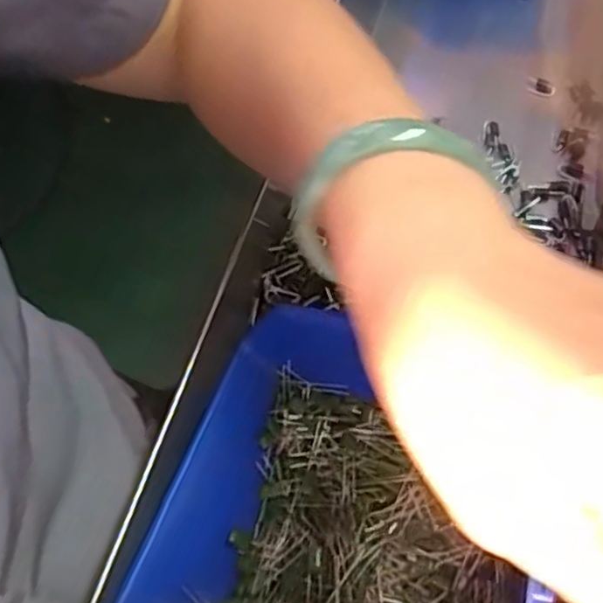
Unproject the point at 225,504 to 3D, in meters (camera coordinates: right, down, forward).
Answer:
(-0.024, 0.075, 0.265)

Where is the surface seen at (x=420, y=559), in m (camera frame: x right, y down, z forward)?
(0.045, 0.092, 0.240)

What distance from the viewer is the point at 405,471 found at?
0.829 ft

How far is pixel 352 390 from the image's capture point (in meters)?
0.270

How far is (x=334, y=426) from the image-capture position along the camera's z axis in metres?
0.269

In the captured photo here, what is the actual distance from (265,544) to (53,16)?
19.7cm

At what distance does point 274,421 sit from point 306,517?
0.039 metres

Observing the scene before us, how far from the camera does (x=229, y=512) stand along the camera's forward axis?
26.4 cm

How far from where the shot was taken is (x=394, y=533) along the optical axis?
24.7 centimetres

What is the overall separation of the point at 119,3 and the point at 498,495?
21.3 cm

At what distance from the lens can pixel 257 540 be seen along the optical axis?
0.846 feet

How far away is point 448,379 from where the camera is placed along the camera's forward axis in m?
0.137

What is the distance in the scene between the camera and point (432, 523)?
0.798 ft

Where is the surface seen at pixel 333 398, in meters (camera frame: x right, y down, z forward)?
(0.016, 0.039, 0.274)

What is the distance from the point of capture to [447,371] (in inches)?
5.38
